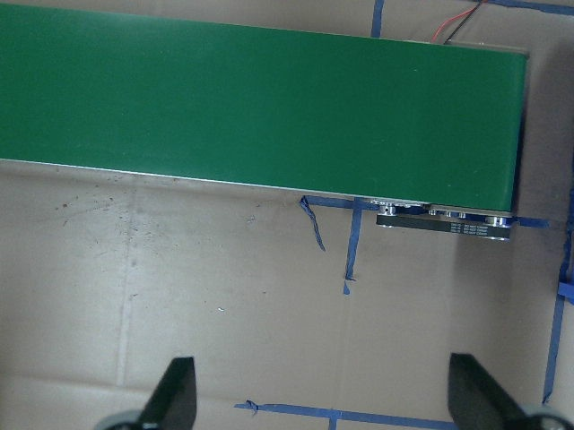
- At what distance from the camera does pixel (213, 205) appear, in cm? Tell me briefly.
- The distance between the lens and pixel (213, 205) is 47.1 centimetres.
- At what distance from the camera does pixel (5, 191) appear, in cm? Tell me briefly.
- The distance between the lens and pixel (5, 191) is 47.4 centimetres.
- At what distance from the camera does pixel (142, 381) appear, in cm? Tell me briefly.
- The distance between the lens and pixel (142, 381) is 47.8 centimetres.
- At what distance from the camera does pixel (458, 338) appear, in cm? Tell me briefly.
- The distance between the lens and pixel (458, 338) is 47.0 centimetres.
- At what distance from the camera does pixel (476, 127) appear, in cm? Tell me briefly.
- The distance between the lens and pixel (476, 127) is 39.3 centimetres.
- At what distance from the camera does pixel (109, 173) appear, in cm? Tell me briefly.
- The distance between the lens and pixel (109, 173) is 47.1 centimetres.
